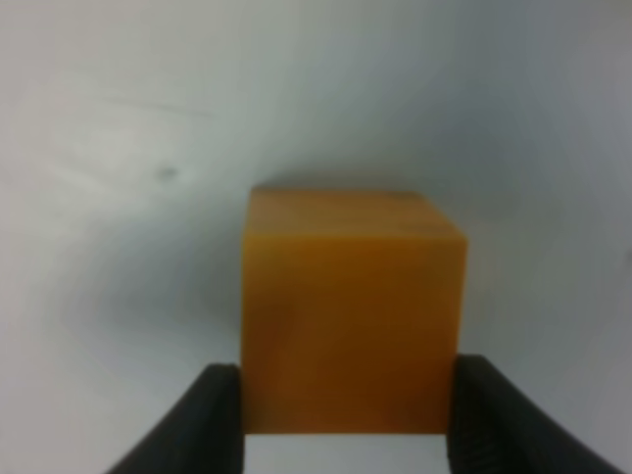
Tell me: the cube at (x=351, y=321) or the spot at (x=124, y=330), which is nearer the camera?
The cube at (x=351, y=321) and the spot at (x=124, y=330) differ in depth, and the closer of them is the cube at (x=351, y=321).
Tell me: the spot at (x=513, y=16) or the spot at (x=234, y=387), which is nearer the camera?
The spot at (x=513, y=16) and the spot at (x=234, y=387) differ in depth, and the closer of them is the spot at (x=234, y=387).
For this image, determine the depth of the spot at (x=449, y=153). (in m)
Relative to the camera, the spot at (x=449, y=153) sits at a depth of 0.14 meters.
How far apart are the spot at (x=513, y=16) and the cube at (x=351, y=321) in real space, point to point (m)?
The segment joining the spot at (x=513, y=16) and the cube at (x=351, y=321) has a length of 0.08 meters.
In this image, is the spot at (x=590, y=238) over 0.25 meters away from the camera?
no
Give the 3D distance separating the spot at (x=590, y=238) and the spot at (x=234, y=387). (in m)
The segment joining the spot at (x=590, y=238) and the spot at (x=234, y=387) has a length of 0.09 meters.
